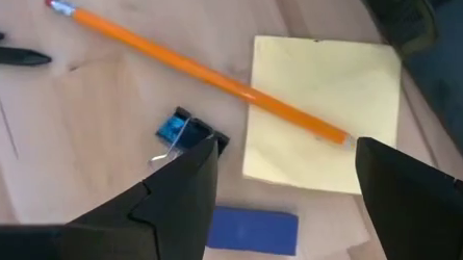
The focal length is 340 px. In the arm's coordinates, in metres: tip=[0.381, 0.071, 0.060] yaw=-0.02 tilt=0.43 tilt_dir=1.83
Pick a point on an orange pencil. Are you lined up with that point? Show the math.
Orange pencil: at (331, 132)
Spot straight below the gripper: (298, 140)
Gap right in the picture ≈ 0.017 m
Gap up in the picture ≈ 0.004 m
Picture right, in the arm's axes = (cos(yaw), sin(yaw)) = (cos(-0.02), sin(-0.02)) = (1.000, -0.020)
Picture up, in the arm's axes = (-sin(yaw), cos(yaw)) = (0.020, 1.000)
Move = gap right * picture right + gap up * picture up = 0.017 * (1.000, -0.020) + 0.004 * (0.020, 1.000) = (0.017, 0.004) m
New position = tip + move = (0.381, 0.071) + (0.017, 0.004) = (0.398, 0.075) m
Length of the move = sqrt(0.017^2 + 0.004^2) = 0.017 m
Lined up (within 0.02 m)? 0.017 < 0.02, so yes
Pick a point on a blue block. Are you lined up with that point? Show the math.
Blue block: at (246, 230)
Spot straight below the gripper: (298, 140)
Gap right in the picture ≈ -0.026 m
Gap up in the picture ≈ -0.046 m
Picture right, in the arm's axes = (cos(yaw), sin(yaw)) = (cos(-0.02), sin(-0.02)) = (1.000, -0.020)
Picture up, in the arm's axes = (-sin(yaw), cos(yaw)) = (0.020, 1.000)
Move = gap right * picture right + gap up * picture up = -0.026 * (1.000, -0.020) + (-0.046) * (0.020, 1.000) = (-0.027, -0.045) m
New position = tip + move = (0.381, 0.071) + (-0.027, -0.045) = (0.354, 0.026) m
Length of the move = sqrt((-0.027)^2 + (-0.045)^2) = 0.052 m
Lined up (within 0.02 m)? 0.052 >= 0.02, so no
